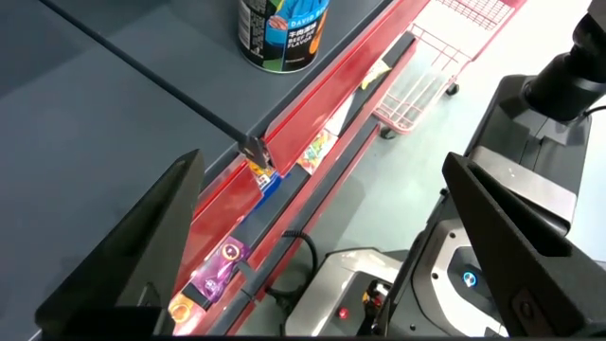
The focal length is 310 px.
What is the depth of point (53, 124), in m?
0.20
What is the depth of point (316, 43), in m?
0.25
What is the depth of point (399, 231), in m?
1.21
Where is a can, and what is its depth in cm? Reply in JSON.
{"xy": [280, 24], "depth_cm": 21.7}
